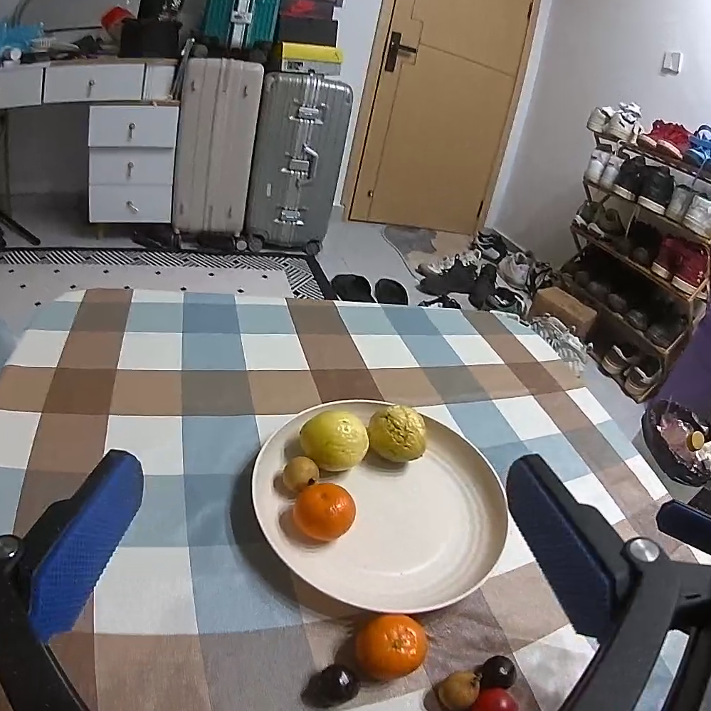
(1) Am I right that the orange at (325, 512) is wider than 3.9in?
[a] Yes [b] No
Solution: b
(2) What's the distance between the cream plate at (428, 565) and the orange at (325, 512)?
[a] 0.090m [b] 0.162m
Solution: a
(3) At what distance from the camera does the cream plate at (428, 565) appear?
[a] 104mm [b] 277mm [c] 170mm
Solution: b
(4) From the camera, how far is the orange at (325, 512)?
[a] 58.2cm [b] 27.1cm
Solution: b
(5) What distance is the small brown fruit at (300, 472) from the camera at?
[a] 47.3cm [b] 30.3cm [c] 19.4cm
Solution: b
